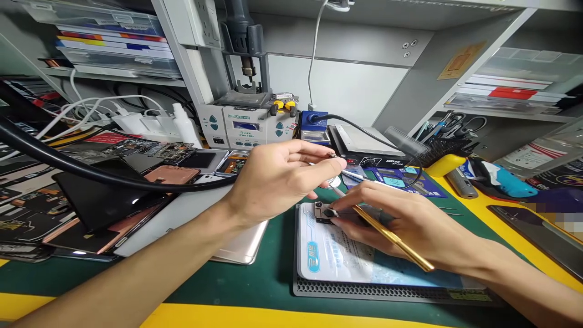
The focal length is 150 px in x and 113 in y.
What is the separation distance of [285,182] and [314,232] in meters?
0.120

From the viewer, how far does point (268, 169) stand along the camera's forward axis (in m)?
0.116

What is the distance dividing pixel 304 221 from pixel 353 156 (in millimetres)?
225

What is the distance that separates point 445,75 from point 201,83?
50.7cm

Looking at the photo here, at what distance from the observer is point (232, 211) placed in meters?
0.109

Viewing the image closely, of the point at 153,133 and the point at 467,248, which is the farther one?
the point at 153,133

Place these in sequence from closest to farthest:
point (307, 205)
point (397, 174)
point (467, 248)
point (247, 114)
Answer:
point (467, 248), point (307, 205), point (247, 114), point (397, 174)

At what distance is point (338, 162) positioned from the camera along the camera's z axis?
132 mm

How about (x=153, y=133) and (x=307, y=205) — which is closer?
(x=307, y=205)

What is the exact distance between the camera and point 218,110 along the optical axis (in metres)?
0.275

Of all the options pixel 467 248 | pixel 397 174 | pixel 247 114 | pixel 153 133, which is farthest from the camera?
pixel 153 133

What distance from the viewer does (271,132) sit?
0.974ft

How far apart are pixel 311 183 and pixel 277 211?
0.037 meters

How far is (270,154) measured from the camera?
12.4cm

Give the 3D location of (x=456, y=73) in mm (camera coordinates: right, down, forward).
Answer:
(313, -225, 274)

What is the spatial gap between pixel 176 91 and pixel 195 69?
0.444ft

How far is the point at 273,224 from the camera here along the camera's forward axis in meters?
0.211

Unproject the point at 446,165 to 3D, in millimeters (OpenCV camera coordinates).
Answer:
(354, 5, 329)

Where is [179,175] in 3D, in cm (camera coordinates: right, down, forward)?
(-18.8, 2.6, 24.9)

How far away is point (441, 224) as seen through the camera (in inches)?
4.76

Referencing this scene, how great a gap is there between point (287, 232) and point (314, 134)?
0.303 metres

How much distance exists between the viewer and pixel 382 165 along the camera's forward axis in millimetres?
346
